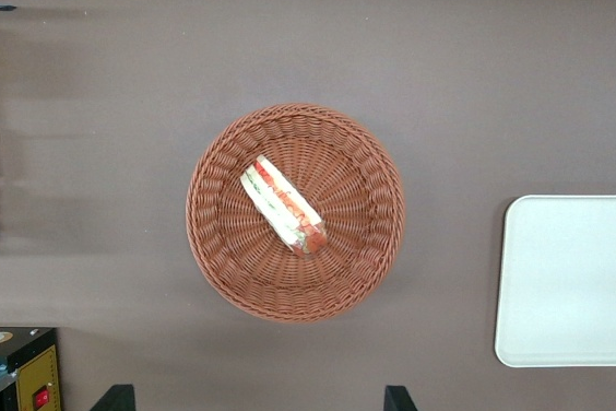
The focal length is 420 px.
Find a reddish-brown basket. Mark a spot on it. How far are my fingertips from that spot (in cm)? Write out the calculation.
Where the fingertips would meet: pixel (263, 391), depth: about 16.3 cm
Reddish-brown basket: pixel (331, 157), depth: about 59.7 cm
Forward = object depth - fingertip depth = 59.7 - 16.3 = 43.4 cm
Right of the fingertips: about 6.4 cm
Down from the fingertips: about -19.0 cm
Total distance = sqrt(forward^2 + right^2 + down^2) = sqrt(43.4^2 + 6.4^2 + (-19.0)^2) = 47.8 cm
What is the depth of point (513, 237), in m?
0.630
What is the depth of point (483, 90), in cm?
59.9
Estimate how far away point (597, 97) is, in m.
0.603
